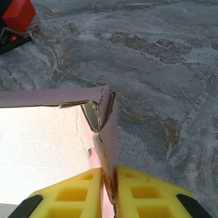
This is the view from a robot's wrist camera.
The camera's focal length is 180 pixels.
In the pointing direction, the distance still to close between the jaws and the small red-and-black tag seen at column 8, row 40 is 25.6 centimetres.
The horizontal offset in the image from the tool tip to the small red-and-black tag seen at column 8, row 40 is 17.0 centimetres left.
